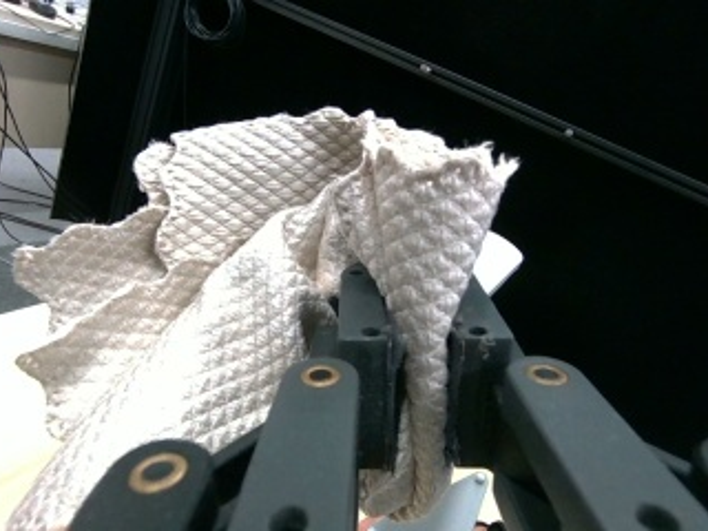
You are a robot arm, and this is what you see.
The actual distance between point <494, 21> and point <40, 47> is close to 134.1 cm.
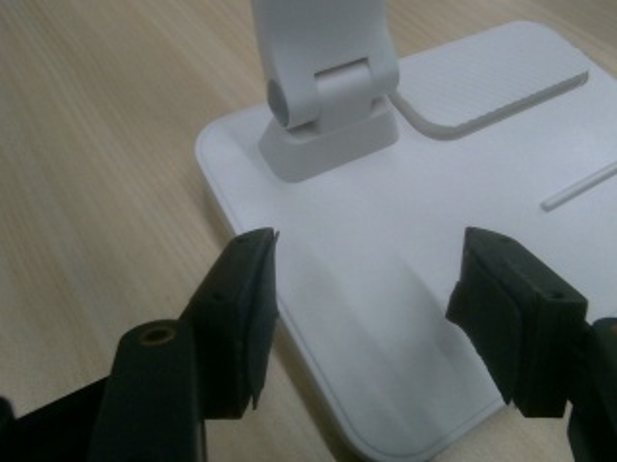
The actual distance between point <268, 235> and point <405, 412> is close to 5.6 cm.
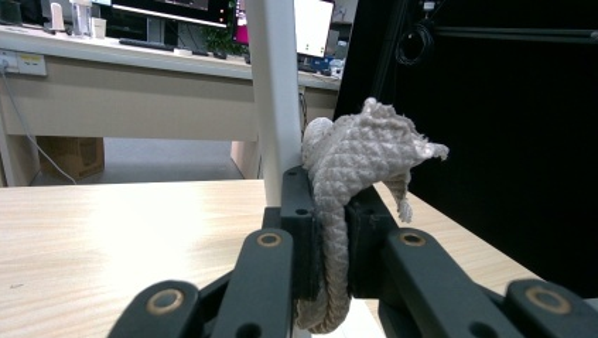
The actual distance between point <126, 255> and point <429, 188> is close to 127.3 cm.
